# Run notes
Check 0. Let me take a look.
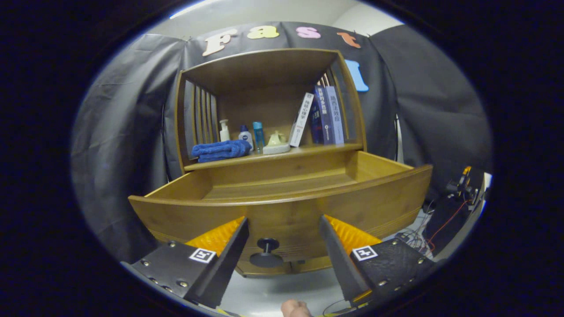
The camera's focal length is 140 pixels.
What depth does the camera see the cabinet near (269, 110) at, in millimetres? 687 millimetres
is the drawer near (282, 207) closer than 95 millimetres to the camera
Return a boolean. false
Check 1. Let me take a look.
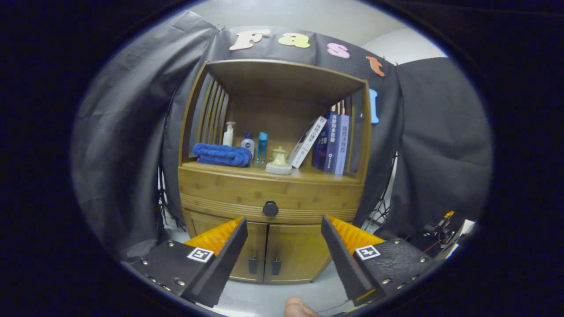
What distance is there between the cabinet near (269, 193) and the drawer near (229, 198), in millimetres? 106 millimetres
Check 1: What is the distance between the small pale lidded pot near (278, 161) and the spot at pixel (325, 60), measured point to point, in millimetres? 980 millimetres
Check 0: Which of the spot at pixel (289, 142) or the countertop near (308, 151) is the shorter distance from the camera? the countertop near (308, 151)
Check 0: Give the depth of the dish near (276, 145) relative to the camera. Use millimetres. 398 millimetres
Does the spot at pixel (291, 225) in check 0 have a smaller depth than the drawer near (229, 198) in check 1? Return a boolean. true
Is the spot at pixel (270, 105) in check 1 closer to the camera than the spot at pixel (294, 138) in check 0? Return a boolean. false
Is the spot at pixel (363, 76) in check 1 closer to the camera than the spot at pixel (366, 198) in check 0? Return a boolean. false
